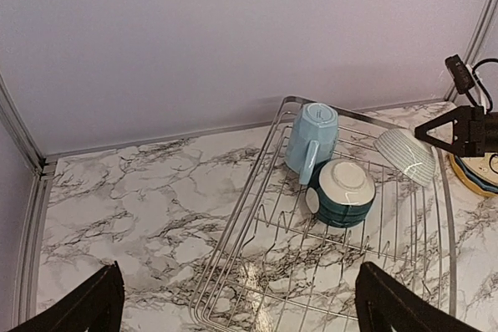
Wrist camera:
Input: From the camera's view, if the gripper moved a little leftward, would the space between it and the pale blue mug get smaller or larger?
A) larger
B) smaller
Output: A) larger
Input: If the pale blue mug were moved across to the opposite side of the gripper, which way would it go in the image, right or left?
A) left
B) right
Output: A) left
